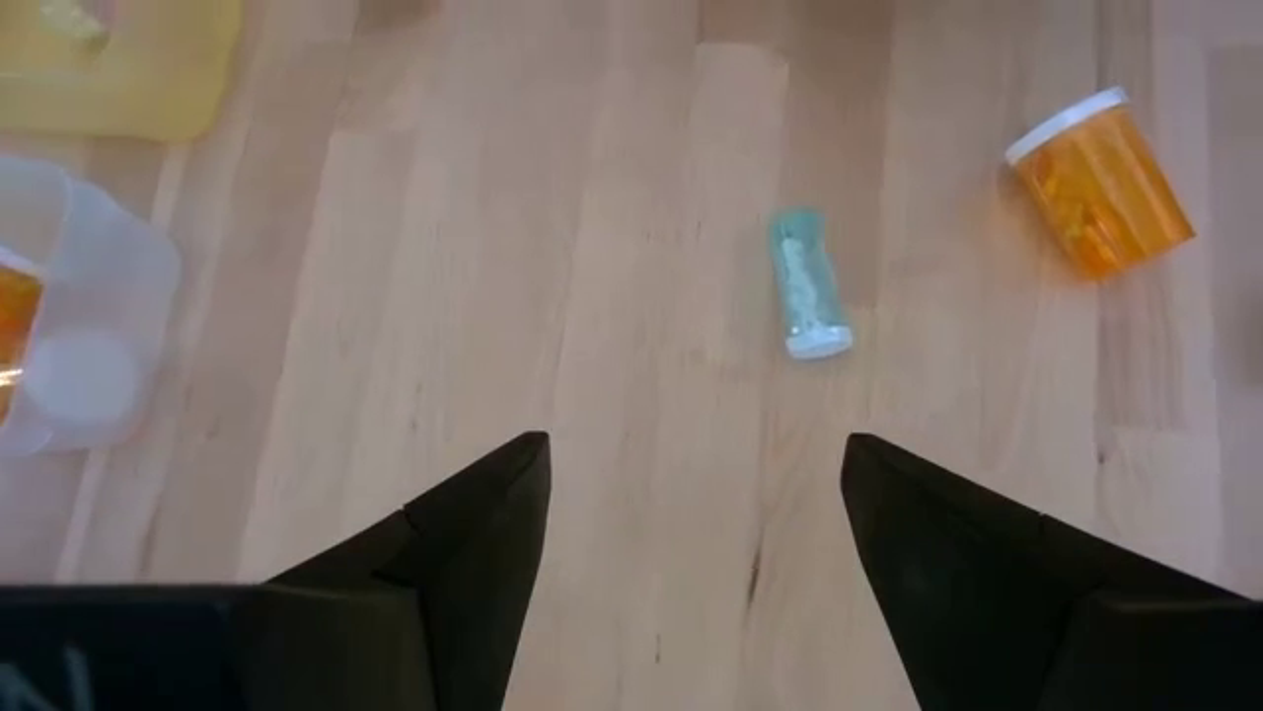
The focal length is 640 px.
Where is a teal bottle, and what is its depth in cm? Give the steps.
Pixel: (808, 287)
Opposite edges: (778, 289), (836, 277)
Apparent size = sqrt((836 - 778)^2 + (289 - 277)^2) = 59 px
Physical size: about 2.5 cm
Distance = focal length * physical size / apparent size = 640 * 2.5 / 59 = 27.1 cm
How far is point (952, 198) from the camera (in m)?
0.29
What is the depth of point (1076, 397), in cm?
27.2
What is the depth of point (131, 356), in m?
0.31
